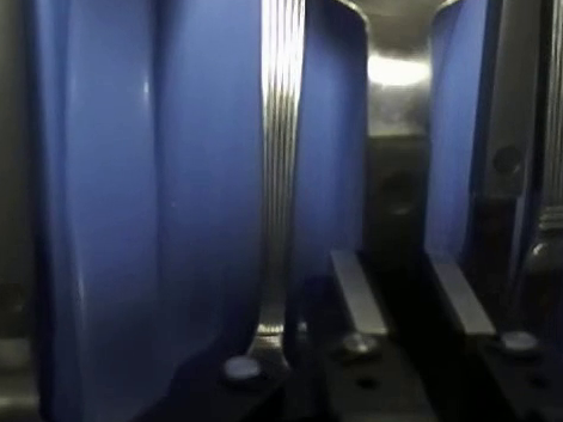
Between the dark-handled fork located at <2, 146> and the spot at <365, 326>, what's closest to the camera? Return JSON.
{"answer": "spot at <365, 326>"}

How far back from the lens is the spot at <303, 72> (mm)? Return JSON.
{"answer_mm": 189}

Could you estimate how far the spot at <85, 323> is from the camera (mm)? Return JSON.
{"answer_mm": 183}

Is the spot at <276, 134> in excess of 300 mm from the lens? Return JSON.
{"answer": false}

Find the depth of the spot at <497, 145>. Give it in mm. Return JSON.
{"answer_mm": 206}

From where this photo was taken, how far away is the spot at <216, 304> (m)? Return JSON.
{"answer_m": 0.197}

